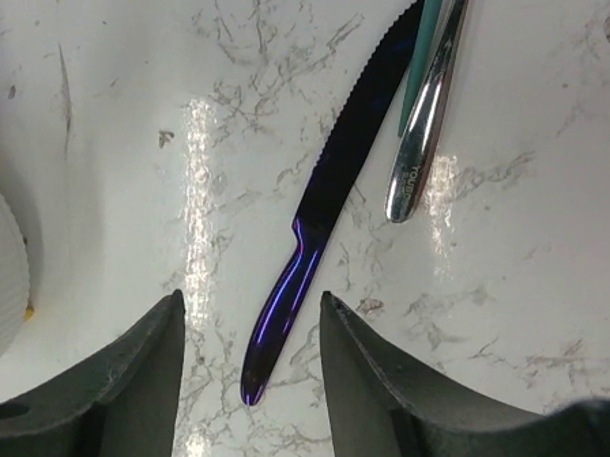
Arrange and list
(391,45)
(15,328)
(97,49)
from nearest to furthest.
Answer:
1. (391,45)
2. (97,49)
3. (15,328)

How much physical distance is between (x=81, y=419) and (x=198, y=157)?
0.648 feet

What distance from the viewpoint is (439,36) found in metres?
0.220

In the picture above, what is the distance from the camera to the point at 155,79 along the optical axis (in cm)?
24.6

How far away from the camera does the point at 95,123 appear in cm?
25.6

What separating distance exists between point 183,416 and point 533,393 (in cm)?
18.3

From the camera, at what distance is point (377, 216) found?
0.816 feet

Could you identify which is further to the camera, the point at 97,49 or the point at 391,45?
the point at 97,49

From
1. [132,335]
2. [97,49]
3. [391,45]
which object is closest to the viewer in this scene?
[132,335]

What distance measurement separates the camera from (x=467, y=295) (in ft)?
0.830

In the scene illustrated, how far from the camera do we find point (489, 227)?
0.243 metres

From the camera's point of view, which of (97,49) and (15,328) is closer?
(97,49)

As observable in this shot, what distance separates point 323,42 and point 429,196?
82mm

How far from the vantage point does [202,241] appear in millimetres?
265

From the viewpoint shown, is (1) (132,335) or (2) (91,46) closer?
(1) (132,335)

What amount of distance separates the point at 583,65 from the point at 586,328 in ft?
0.375

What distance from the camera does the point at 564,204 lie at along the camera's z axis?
0.236 m

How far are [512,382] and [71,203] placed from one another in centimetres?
23.8

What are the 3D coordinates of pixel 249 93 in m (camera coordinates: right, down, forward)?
(-0.025, -0.062, 0.241)

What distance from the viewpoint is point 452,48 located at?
22.1 cm

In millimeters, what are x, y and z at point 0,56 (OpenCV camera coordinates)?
(-152, -86, 253)

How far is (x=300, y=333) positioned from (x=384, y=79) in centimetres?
12.9

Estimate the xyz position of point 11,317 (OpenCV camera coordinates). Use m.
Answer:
(-0.148, 0.045, 0.255)
